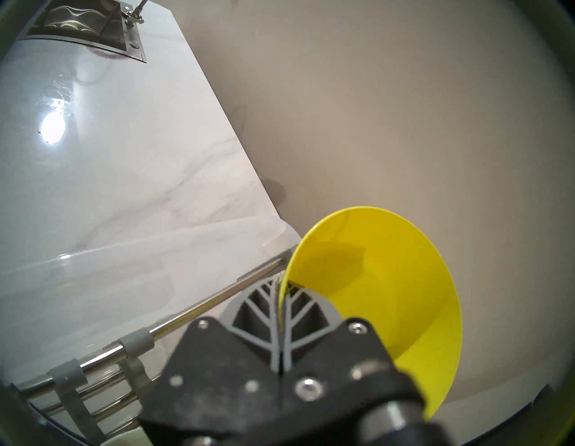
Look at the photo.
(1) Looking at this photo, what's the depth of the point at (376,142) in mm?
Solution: 744 millimetres
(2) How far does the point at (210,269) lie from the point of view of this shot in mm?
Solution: 410 millimetres
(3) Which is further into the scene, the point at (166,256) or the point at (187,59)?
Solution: the point at (187,59)
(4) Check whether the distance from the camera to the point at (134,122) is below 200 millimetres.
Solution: no
